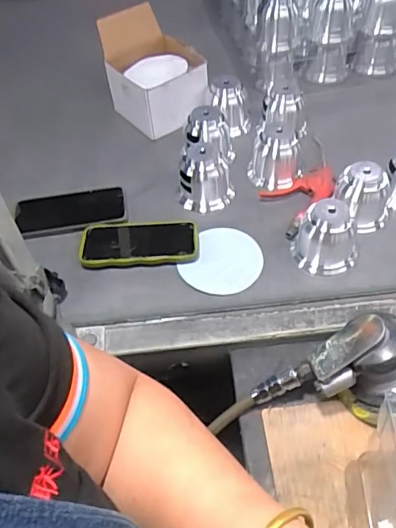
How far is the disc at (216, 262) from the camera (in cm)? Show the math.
Opposite edges: (176, 265), (263, 265)
True size ≈ 12.0 cm
Size in pixels = 263 - 176 = 87 px
Focal length ≈ 490 px
Distance = focal length * true size / size in pixels = 490 * 12.0 / 87 = 67.6 cm
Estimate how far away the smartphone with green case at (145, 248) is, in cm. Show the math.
Opposite edges: (78, 247), (198, 240)
True size ≈ 17.2 cm
Size in pixels = sqrt((198 - 78)^2 + (247 - 240)^2) = 120 px
Distance = focal length * true size / size in pixels = 490 * 17.2 / 120 = 70.2 cm
